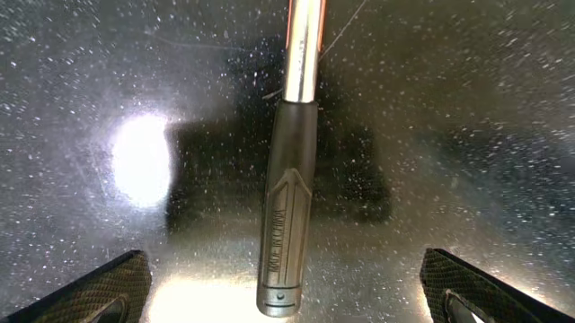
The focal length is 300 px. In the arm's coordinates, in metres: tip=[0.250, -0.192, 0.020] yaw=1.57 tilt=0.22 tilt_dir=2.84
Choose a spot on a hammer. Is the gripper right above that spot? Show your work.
Hammer: at (289, 202)
Spot straight below the gripper: (286, 253)
Error right in the picture: about 0.001 m
Error up in the picture: about 0.018 m
Picture right, in the arm's axes = (cos(yaw), sin(yaw)) = (cos(1.57), sin(1.57)) = (0.001, 1.000)
Picture up, in the arm's axes = (-sin(yaw), cos(yaw)) = (-1.000, 0.001)
Move = error right * picture right + error up * picture up = 0.001 * (0.001, 1.000) + 0.018 * (-1.000, 0.001) = (-0.018, 0.001) m
Goal = tip + move = (0.250, -0.192) + (-0.018, 0.001) = (0.232, -0.191) m
Length of the move = sqrt((-0.018)^2 + 0.001^2) = 0.018 m
Lined up (within 0.02 m)? 0.018 < 0.02, so yes
